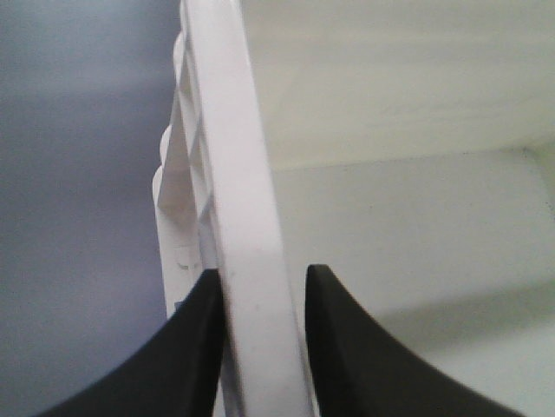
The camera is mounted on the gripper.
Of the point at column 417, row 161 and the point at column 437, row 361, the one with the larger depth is the point at column 417, row 161.
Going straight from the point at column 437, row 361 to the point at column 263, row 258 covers 29.0 centimeters.
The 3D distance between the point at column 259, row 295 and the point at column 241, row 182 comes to 2.8 centimeters.
